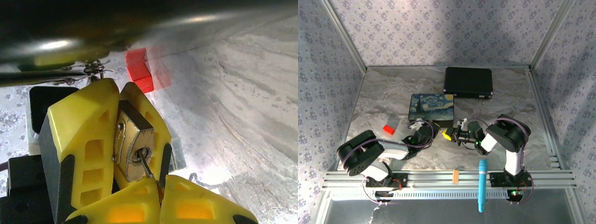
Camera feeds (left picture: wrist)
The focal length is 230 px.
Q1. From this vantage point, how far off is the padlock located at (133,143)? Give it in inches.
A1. 3.9 inches

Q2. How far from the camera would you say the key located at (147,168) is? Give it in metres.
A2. 0.107 metres

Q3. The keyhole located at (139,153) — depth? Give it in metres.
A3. 0.104 metres

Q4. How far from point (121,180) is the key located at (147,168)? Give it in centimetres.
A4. 2.2 centimetres

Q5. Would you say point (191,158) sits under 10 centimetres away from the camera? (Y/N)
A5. N

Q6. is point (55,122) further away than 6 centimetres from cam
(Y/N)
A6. Y

